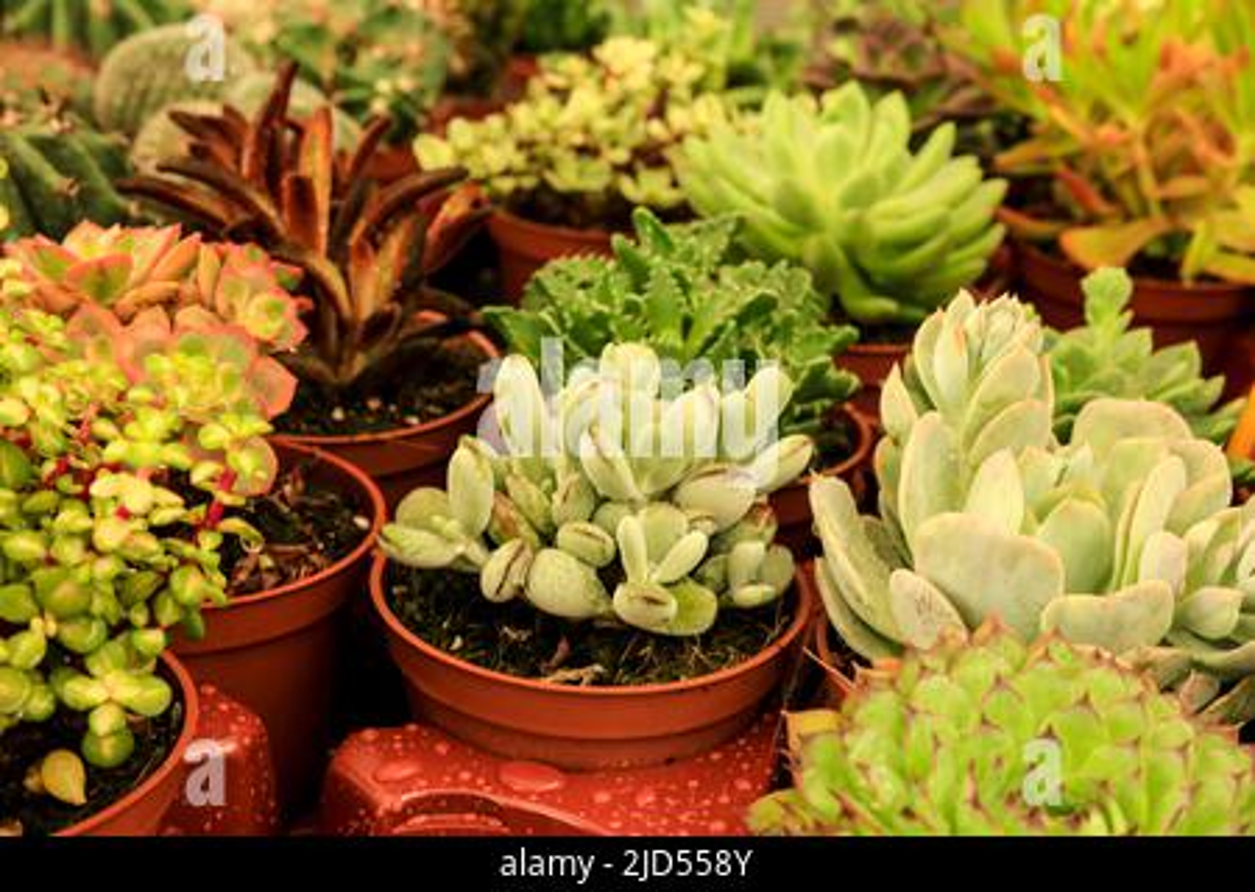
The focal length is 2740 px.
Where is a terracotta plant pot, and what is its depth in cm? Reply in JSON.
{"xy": [584, 712], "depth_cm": 55.8}
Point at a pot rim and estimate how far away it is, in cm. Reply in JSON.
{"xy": [595, 692], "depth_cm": 55.6}
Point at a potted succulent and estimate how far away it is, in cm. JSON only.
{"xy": [347, 280], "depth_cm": 67.1}
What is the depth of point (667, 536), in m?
0.557
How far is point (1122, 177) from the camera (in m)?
0.790
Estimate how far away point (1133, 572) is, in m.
0.530
